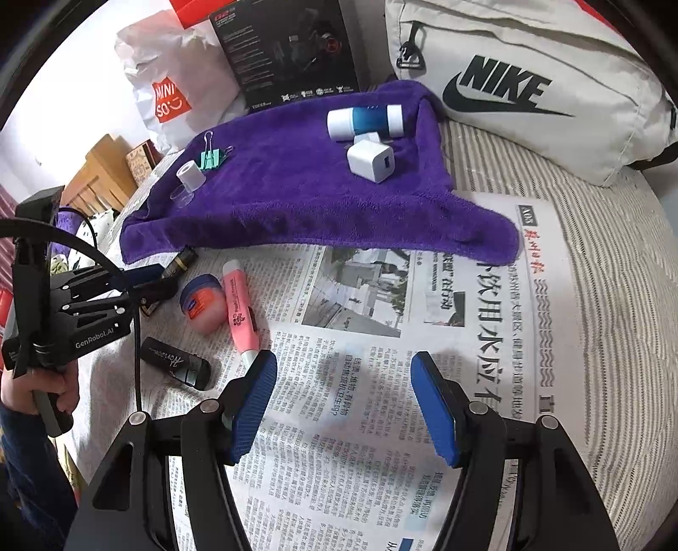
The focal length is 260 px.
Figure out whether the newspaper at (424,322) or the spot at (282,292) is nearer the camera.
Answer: newspaper at (424,322)
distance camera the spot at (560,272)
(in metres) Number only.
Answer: 0.13
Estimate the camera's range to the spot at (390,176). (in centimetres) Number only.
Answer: 20
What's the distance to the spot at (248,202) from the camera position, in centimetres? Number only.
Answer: 23
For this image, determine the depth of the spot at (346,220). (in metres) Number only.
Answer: 0.16
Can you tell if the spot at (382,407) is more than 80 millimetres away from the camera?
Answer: Yep
